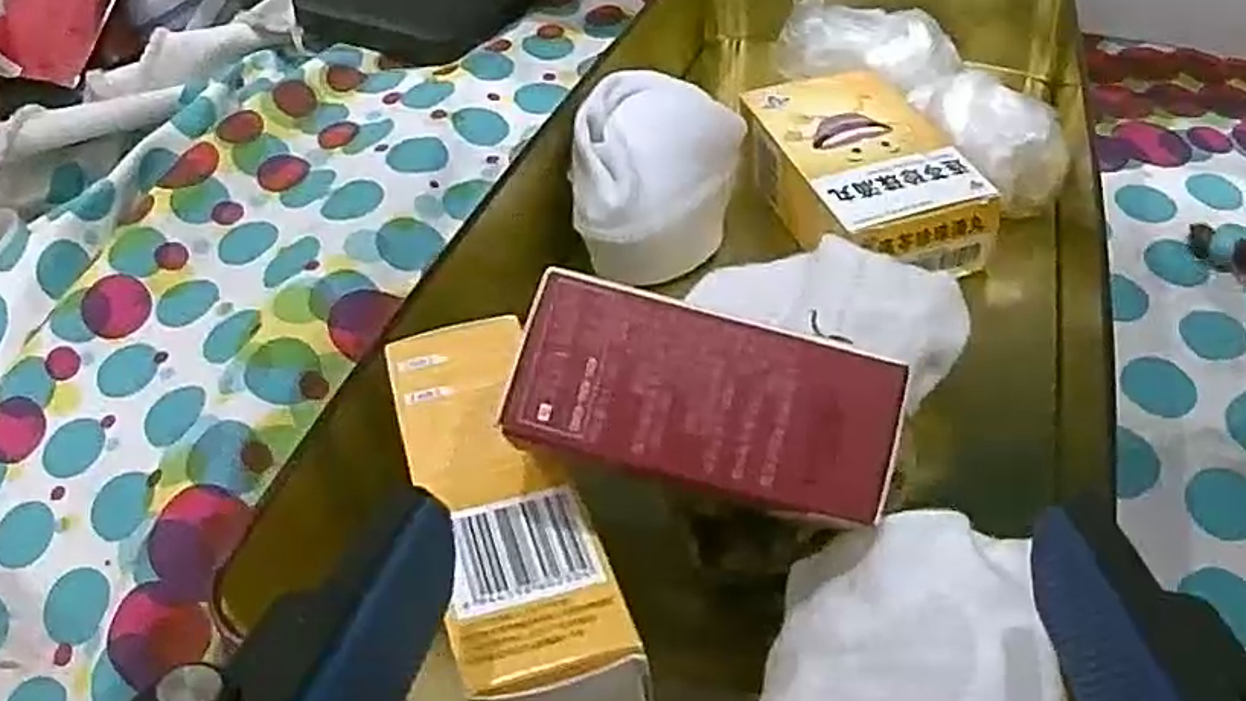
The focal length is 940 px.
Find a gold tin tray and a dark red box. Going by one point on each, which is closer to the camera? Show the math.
Gold tin tray: at (1013, 436), depth ≈ 24.2 cm
Dark red box: at (632, 381), depth ≈ 14.0 cm
Compare the depths: 14.0 < 24.2
Closer: dark red box
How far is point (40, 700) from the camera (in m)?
0.165
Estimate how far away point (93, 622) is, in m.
0.185
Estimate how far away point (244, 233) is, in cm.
31.4
